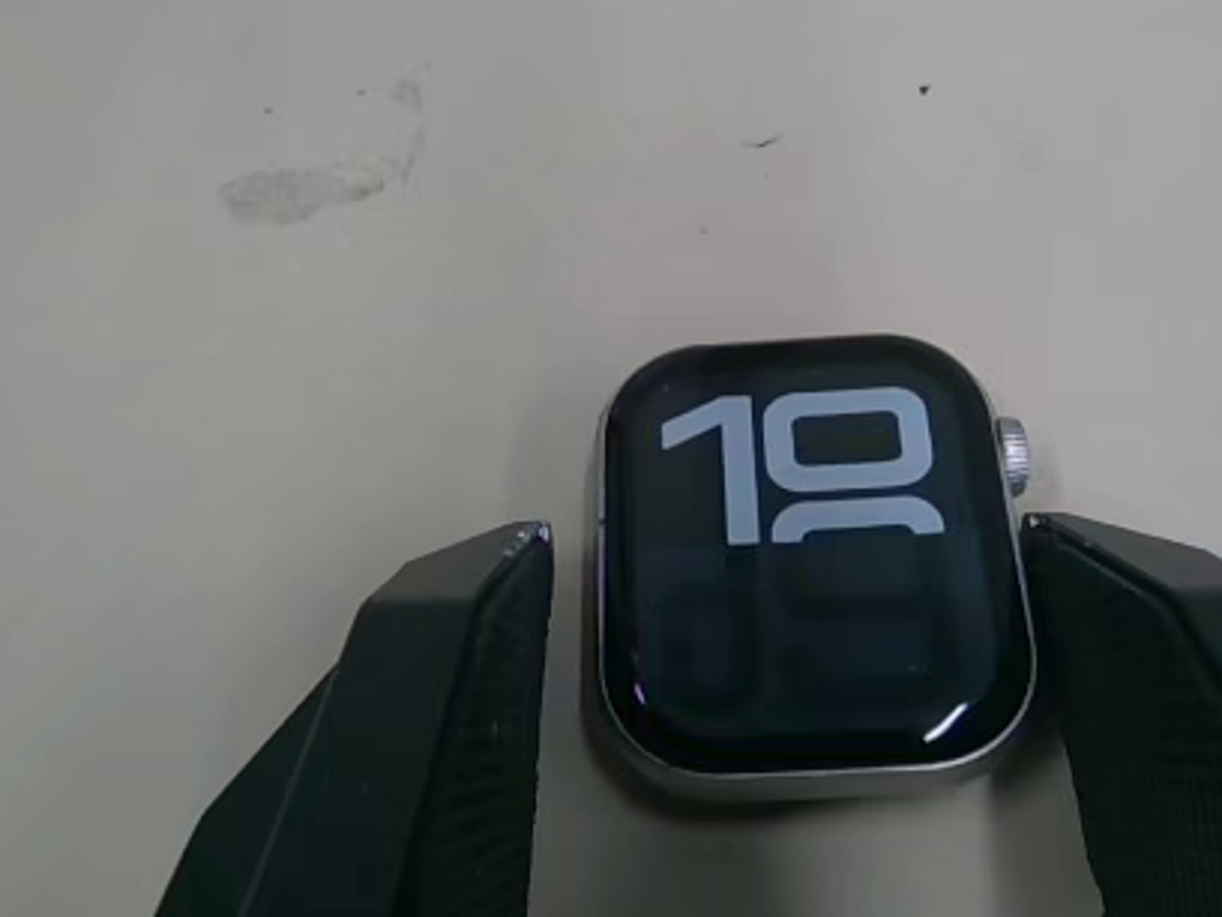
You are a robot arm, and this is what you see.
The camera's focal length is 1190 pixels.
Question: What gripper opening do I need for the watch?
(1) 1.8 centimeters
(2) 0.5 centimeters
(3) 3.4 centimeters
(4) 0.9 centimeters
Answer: 3

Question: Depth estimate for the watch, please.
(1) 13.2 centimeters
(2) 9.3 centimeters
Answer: 2

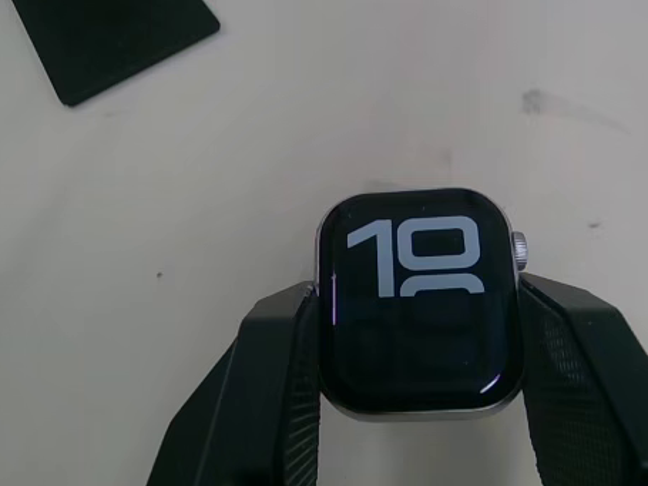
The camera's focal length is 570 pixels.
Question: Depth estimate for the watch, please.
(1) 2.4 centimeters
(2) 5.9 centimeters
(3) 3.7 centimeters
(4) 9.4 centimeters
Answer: 4

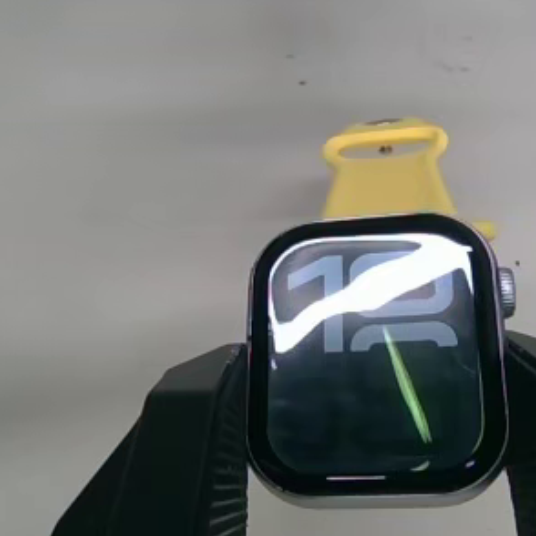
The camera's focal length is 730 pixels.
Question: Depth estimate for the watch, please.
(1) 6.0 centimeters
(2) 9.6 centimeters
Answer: 2

